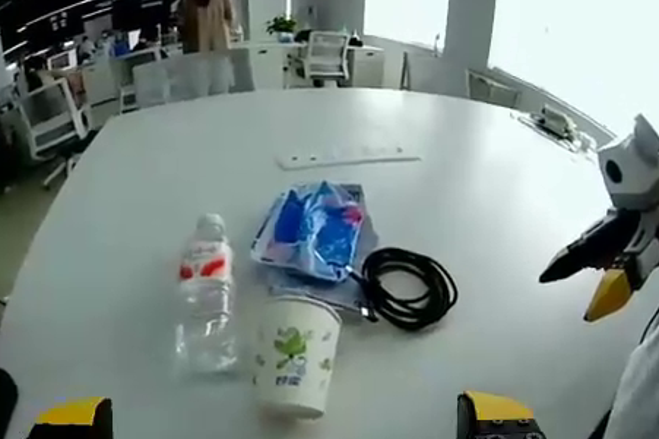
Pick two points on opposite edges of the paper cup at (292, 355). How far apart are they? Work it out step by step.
Physical span ≈ 5.9 cm
Edge pixels: (254, 349), (334, 362)
Span in the image = √((334 − 254)² + (362 − 349)²) = 81 px
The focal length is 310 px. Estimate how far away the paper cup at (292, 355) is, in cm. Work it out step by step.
Depth = focal length × physical span ÷ span in the image = 310 × 5.9 ÷ 81 = 22.6 cm
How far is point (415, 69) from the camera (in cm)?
121.8
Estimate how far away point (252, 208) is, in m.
0.427
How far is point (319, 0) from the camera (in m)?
3.938
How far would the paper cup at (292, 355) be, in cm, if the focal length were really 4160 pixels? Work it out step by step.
Depth = focal length × physical span ÷ span in the image = 4160 × 5.9 ÷ 81 = 303.0 cm
